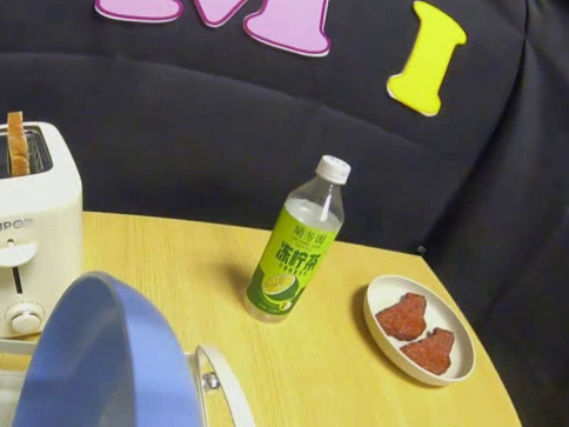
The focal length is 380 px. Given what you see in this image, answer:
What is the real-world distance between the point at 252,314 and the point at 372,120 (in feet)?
1.51

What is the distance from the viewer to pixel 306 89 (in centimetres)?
58.6

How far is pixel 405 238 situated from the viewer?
0.90 m

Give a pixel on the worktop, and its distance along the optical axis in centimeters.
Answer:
(303, 387), 34.0 centimeters

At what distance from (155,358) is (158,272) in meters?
0.34

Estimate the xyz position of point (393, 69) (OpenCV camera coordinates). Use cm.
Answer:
(21.5, -29.9, 62.8)

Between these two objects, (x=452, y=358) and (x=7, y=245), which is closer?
(x=7, y=245)

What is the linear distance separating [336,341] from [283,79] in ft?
1.39

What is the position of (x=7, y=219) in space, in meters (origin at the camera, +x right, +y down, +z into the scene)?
(-0.176, -0.005, 0.206)

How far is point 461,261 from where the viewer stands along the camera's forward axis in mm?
922

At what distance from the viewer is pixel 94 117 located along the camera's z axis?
0.47 metres

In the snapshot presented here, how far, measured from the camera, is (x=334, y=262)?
572mm

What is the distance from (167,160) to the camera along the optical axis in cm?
55.6

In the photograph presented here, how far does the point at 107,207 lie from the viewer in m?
0.55

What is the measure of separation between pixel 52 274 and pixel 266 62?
1.477 feet

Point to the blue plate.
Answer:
[105, 421]

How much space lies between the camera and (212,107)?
540 millimetres

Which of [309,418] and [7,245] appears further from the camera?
[309,418]

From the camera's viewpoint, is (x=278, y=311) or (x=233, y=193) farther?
(x=233, y=193)
